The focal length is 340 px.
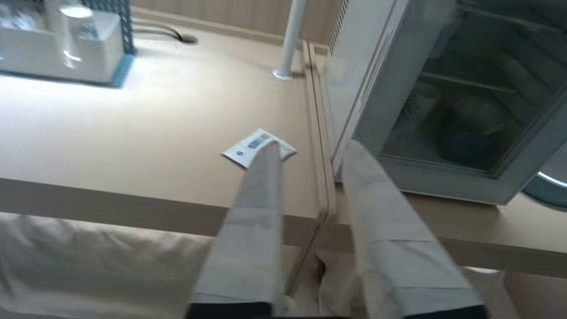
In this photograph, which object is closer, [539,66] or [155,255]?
[539,66]

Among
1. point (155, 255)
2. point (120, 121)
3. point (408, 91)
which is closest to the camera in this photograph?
point (408, 91)

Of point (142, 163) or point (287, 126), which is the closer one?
point (142, 163)

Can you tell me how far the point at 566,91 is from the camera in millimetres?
537

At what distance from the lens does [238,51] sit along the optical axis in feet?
3.354

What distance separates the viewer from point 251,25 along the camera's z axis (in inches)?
42.86

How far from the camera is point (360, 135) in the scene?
0.583m

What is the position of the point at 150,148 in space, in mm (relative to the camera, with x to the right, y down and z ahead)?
(-250, -20, 643)

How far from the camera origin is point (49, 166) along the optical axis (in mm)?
565

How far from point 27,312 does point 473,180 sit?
3.551ft

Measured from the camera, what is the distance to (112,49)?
75.6 cm

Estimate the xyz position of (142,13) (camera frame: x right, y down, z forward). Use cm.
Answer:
(-42.3, -43.6, 104.0)

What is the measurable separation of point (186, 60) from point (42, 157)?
0.458 meters

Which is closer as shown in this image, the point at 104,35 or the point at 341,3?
the point at 104,35

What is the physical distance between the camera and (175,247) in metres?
0.859

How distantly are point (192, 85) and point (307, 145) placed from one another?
1.053 ft

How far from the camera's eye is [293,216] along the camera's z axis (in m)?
0.594

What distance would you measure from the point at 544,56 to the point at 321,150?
15.35 inches

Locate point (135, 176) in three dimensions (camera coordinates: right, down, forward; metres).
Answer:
(-0.253, 0.030, 0.585)

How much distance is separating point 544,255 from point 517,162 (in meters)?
0.207

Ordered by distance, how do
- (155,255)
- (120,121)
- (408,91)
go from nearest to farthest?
(408,91) < (120,121) < (155,255)

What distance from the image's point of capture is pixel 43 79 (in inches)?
28.94

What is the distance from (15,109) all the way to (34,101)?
3.9 cm
